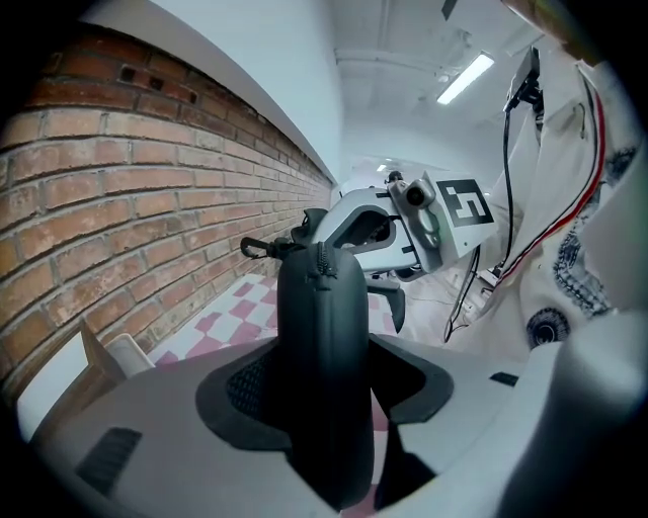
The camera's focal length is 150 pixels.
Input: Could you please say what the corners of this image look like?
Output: Dark, with heavy vignetting.
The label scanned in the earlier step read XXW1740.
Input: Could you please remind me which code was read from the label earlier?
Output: XXW1740
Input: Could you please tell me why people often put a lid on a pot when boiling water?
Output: A lid traps heat, so the water boils faster and uses less energy.
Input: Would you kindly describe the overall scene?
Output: An indoor space is seen through a wide-angle view, with a brick wall on the left and a pink-and-white checkered floor below. A dark, elongated object with a zipper is in the centre foreground, and behind it is a white device bearing a black-and-white square marker. Cables and pale fabric are visible on the right.
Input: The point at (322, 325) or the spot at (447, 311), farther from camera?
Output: spot at (447, 311)
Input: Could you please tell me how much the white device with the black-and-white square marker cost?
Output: I can't tell from the photo.
